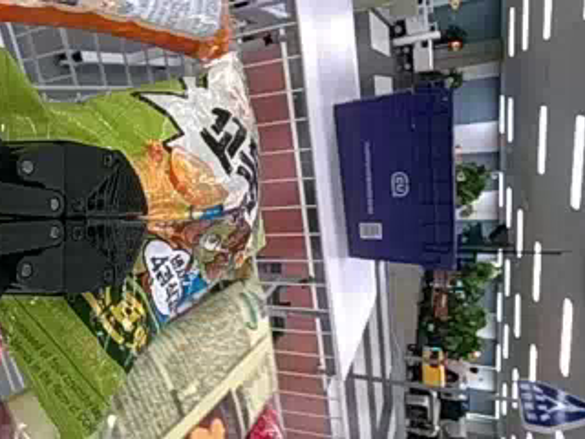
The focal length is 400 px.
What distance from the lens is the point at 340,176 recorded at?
1238 millimetres

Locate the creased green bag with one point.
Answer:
[106,123]

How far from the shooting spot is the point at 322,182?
108.7 cm

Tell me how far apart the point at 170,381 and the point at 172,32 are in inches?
9.05

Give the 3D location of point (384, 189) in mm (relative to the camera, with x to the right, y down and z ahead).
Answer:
(273, -90, 1187)

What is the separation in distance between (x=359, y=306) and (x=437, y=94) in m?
0.751

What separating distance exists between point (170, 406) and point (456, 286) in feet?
29.804

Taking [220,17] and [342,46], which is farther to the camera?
[342,46]

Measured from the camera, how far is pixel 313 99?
1.042 m

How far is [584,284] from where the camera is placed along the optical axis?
4.962 m

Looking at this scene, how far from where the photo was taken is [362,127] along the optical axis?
1156 millimetres

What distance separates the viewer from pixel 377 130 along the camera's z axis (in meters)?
1.140

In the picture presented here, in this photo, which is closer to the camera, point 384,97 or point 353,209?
point 384,97

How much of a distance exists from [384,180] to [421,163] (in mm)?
114

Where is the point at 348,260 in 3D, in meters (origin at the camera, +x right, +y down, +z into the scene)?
(0.180, 0.134, 1.300)

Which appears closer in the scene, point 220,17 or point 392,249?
point 220,17

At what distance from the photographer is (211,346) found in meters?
0.285

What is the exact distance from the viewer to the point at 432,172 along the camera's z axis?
111.0cm
